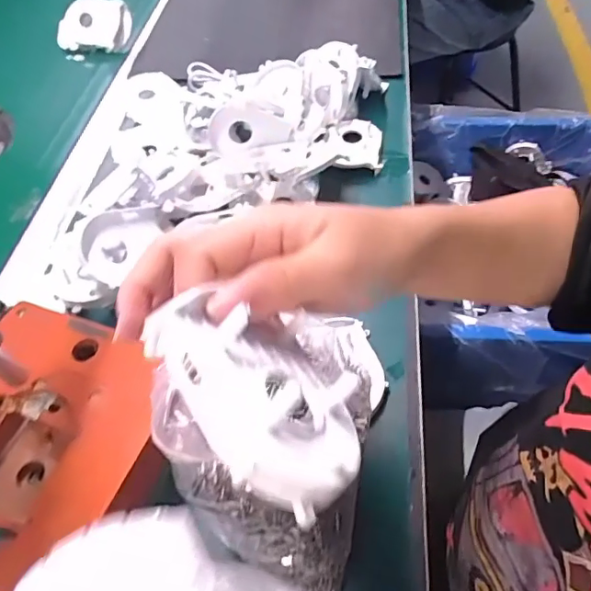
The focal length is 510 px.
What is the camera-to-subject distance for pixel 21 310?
40.4 centimetres

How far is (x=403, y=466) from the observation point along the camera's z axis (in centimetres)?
38.0

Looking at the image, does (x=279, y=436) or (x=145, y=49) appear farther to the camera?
(x=145, y=49)

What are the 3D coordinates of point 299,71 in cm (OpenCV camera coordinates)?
(0.5, -24.4, 53.5)

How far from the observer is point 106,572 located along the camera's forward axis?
7.98 inches

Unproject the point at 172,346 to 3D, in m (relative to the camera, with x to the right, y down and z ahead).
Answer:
(-0.040, 0.016, 0.179)

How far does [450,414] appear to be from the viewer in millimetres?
615

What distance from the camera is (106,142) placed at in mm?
577

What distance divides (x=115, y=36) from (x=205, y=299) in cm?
65.9

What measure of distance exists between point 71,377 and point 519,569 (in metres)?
0.302

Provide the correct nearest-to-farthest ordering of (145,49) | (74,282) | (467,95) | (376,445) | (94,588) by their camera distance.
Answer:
(94,588) < (376,445) < (74,282) < (145,49) < (467,95)

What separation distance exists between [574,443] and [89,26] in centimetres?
77.0

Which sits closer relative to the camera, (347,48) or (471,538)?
(471,538)

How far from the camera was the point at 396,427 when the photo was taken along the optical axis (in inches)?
15.50

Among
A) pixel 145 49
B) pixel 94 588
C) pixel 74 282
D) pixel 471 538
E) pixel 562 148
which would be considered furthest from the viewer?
pixel 145 49

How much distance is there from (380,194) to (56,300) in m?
0.317

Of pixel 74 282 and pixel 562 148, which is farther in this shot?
pixel 562 148

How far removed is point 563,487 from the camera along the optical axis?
0.784 ft

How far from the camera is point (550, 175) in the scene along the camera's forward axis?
0.793 metres

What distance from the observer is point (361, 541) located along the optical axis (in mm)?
355

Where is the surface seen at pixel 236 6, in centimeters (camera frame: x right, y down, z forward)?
(-9.6, -47.5, 80.9)

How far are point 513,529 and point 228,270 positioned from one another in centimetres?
22.2

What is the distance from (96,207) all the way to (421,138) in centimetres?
53.2
